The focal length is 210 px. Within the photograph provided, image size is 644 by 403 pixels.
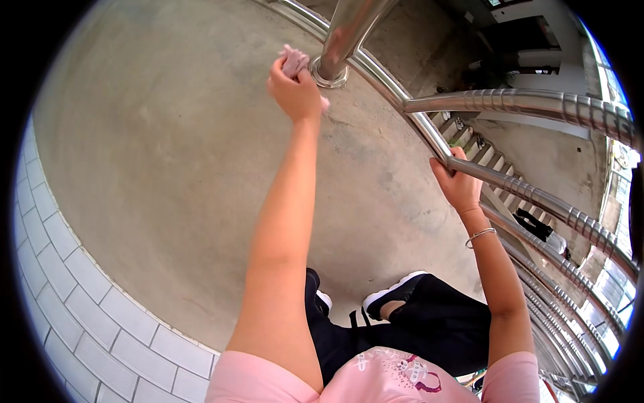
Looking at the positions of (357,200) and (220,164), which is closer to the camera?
(220,164)

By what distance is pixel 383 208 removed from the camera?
1.707 ft

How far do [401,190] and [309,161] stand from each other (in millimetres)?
309

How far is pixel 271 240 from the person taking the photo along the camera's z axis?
23.4 centimetres

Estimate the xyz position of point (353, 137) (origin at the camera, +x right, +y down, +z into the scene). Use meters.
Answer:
(0.051, -0.170, 0.438)

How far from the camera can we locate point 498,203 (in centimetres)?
256.0

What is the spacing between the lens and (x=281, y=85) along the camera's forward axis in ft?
0.906

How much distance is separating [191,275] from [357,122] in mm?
632

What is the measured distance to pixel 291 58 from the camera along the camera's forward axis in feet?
0.894

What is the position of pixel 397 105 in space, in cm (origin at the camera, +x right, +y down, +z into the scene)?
(10.1, -16.4, 27.0)

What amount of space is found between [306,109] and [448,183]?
261 mm

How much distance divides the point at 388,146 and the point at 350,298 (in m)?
0.481

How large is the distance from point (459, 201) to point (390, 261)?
328 millimetres

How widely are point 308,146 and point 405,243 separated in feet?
1.423

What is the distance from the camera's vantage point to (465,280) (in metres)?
0.683

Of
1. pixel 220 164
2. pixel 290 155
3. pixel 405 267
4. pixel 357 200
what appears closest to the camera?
pixel 290 155

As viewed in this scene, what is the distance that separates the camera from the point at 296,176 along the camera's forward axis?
261mm

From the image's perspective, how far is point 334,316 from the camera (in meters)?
0.677

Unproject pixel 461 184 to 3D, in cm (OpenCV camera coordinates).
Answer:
(22.5, -5.1, 30.3)

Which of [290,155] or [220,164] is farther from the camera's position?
[220,164]

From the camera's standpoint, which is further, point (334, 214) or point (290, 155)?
point (334, 214)

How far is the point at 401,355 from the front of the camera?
0.240 metres

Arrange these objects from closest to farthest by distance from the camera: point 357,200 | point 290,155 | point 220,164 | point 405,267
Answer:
point 290,155 < point 220,164 < point 357,200 < point 405,267
